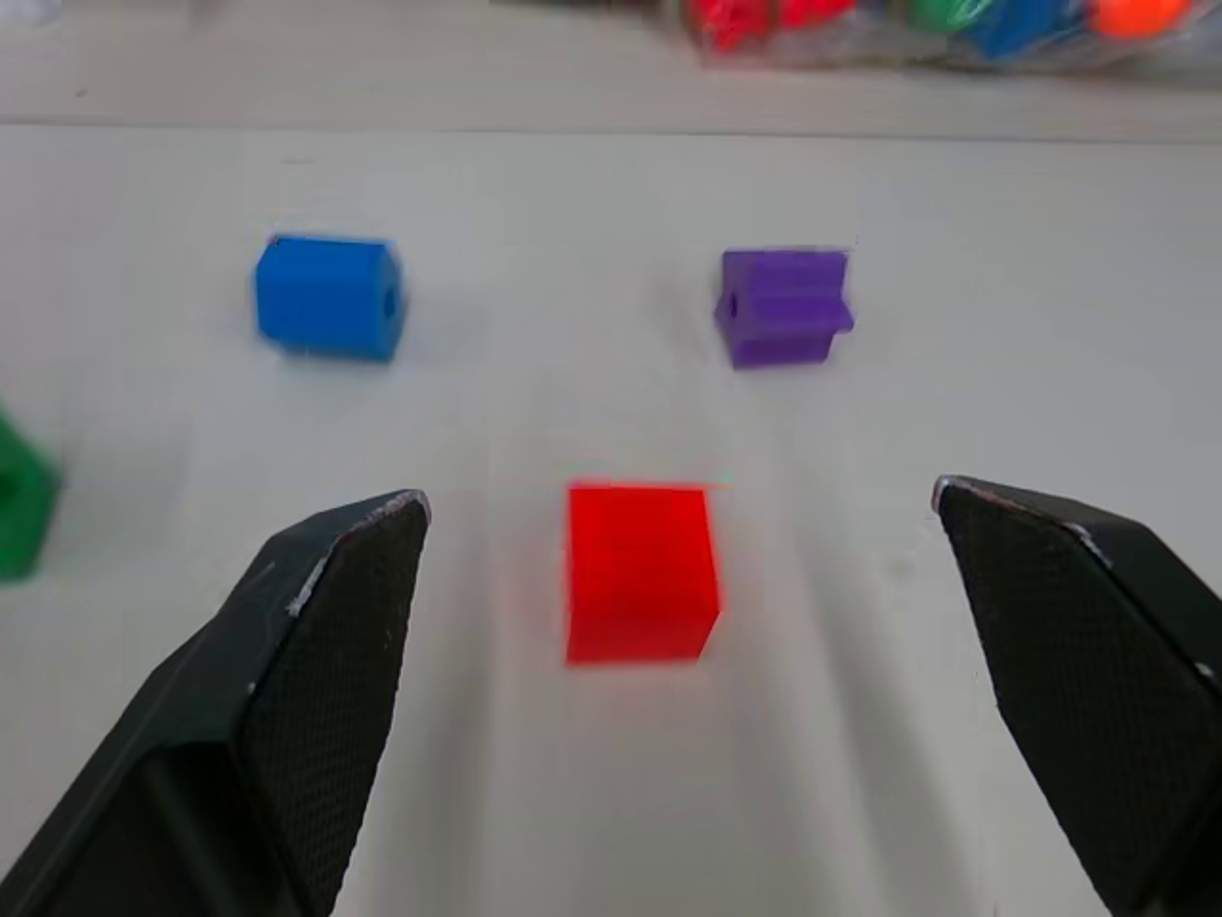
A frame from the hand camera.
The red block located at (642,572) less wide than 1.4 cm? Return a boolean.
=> False
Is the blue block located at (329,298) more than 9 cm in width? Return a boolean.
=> False
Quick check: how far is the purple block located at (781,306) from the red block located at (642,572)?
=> 9.8 cm.
